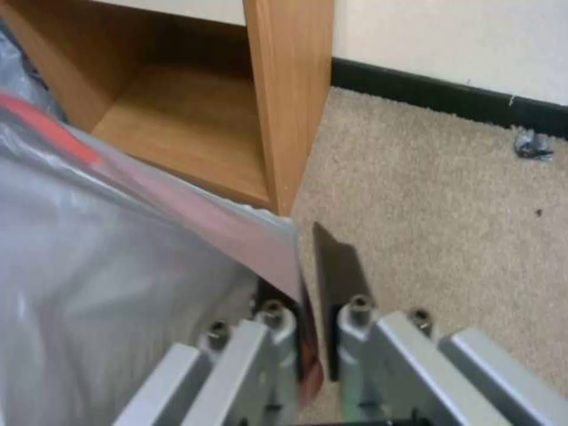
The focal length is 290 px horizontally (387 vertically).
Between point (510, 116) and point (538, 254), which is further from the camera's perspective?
point (510, 116)

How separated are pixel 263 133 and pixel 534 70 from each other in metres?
0.504

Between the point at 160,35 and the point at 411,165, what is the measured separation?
0.604m

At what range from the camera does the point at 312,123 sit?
1.827ft

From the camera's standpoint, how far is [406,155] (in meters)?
0.558

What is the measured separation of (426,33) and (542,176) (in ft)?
0.945

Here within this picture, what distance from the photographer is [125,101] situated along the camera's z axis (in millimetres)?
587

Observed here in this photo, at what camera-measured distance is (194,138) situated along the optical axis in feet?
1.744

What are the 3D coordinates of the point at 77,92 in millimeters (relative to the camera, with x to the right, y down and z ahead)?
(-371, -162, 508)

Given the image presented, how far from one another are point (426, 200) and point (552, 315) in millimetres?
214

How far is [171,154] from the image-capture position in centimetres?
51.7

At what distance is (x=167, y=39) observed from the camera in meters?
0.680

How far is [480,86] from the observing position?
1.819 ft

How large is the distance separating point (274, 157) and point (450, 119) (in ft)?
1.341

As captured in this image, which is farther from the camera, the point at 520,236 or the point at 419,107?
the point at 419,107

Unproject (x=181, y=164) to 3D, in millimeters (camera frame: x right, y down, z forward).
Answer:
(-182, -64, 505)

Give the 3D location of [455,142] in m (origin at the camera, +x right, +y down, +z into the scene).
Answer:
(0.337, -0.104, 0.563)

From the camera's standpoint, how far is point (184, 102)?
0.576 m

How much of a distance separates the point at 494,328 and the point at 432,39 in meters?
0.390

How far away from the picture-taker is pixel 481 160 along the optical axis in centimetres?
54.1

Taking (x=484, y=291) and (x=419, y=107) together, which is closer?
(x=484, y=291)
